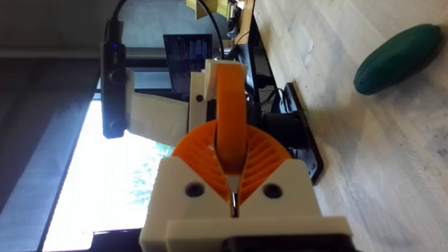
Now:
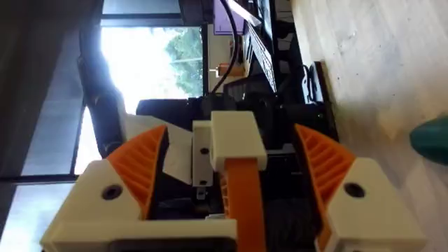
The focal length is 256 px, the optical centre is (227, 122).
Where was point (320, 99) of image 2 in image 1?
[295, 109]
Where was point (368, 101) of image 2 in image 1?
[328, 90]
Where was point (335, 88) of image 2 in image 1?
[305, 96]
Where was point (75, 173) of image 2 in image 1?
[44, 250]
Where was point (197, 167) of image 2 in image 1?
[193, 119]
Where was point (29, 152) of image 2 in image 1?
out of view
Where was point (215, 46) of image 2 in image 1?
hidden
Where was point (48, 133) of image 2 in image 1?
[22, 203]
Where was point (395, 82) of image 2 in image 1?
[343, 64]
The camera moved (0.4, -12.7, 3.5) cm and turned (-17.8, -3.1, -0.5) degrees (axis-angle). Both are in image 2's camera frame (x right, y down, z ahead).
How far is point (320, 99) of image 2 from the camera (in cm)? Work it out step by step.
Match in image 1: (295, 109)
Lens distortion: small
Corrected for the turn = (295, 109) rotated by (17.8, 3.1, 0.5) degrees = (316, 25)
Parallax in y = 25 - 99 = -74 px
Pixels from centre = 25 - 122 = -97 px
Depth = (focal length × move down - pixels from centre × move ahead) / parallax = (256 × (-12.7) - (-97) × 3.5) / (-74) = (-3251.2 - (-339.5)) / (-74) = -2911.7 / (-74) = 39.3 cm
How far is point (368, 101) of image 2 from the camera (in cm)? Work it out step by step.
Match in image 1: (328, 90)
Lens distortion: small
Corrected for the turn = (328, 90) rotated by (17.8, 3.1, 0.5) degrees = (356, 2)
Parallax in y = 2 - 101 = -99 px
Pixels from centre = 2 - 122 = -120 px
Depth = (focal length × move down - pixels from centre × move ahead) / parallax = (256 × (-12.7) - (-120) × 3.5) / (-99) = (-3251.2 - (-420)) / (-99) = -2831.2 / (-99) = 28.6 cm
